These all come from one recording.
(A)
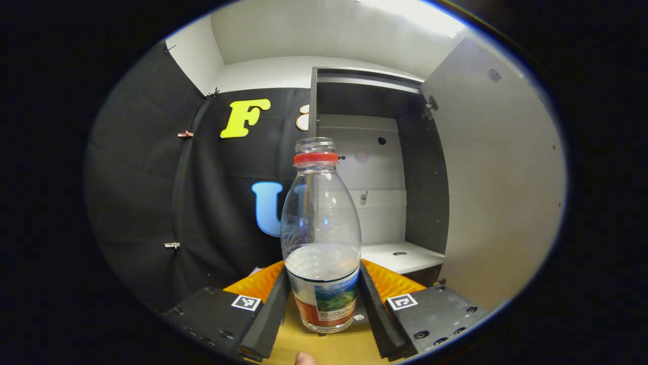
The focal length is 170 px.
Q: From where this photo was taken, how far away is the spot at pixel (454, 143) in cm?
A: 30.0
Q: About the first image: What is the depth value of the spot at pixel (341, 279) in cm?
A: 9.2
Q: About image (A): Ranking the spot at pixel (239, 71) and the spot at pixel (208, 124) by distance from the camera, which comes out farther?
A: spot at pixel (239, 71)
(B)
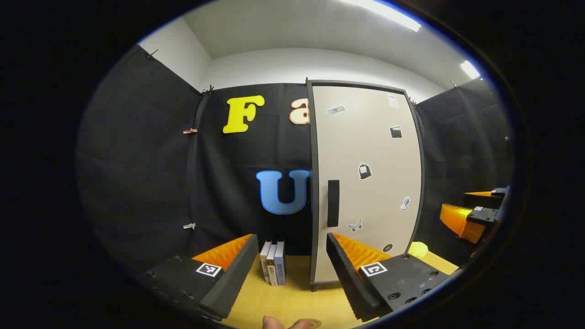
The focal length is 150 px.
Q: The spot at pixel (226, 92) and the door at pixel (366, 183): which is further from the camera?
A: spot at pixel (226, 92)
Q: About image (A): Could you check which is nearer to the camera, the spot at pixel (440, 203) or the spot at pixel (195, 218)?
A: spot at pixel (440, 203)
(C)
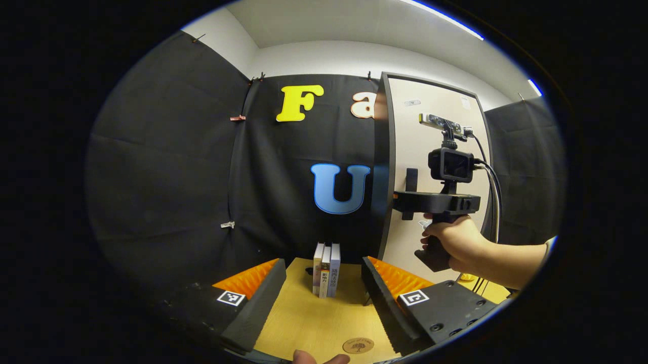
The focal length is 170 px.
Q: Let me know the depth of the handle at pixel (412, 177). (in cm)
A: 35.7
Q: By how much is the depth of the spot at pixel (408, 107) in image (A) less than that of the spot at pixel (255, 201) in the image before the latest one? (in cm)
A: 35.1
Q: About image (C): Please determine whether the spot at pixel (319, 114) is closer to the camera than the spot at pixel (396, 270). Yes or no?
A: No
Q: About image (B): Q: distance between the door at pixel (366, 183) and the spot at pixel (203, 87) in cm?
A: 139.4
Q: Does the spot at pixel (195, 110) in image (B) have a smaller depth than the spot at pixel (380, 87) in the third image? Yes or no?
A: No
